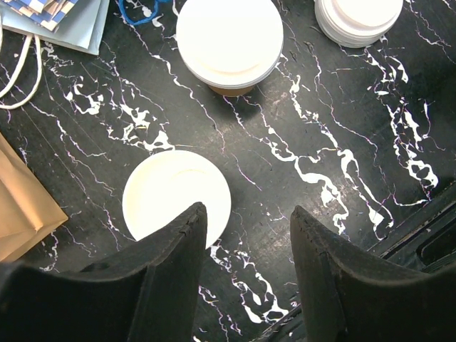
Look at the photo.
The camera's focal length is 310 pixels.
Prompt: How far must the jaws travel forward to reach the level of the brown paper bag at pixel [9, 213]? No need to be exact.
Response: Roughly 0.06 m

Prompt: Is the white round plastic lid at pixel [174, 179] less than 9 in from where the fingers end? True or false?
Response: True

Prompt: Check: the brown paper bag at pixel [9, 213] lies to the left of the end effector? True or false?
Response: True

